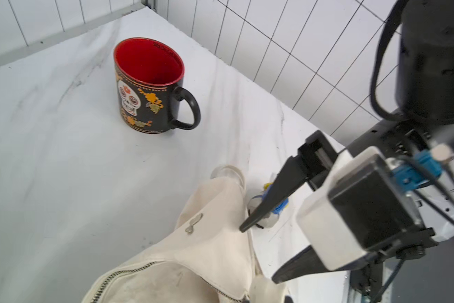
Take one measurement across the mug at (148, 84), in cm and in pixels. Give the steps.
Real size: about 9.7 cm
Endpoints: (117, 88), (182, 81)
Size in the image = sqrt((182 - 117)^2 + (88 - 81)^2) = 65 px
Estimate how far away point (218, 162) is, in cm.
46.3
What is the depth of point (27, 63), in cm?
39.6
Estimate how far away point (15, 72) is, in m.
0.379
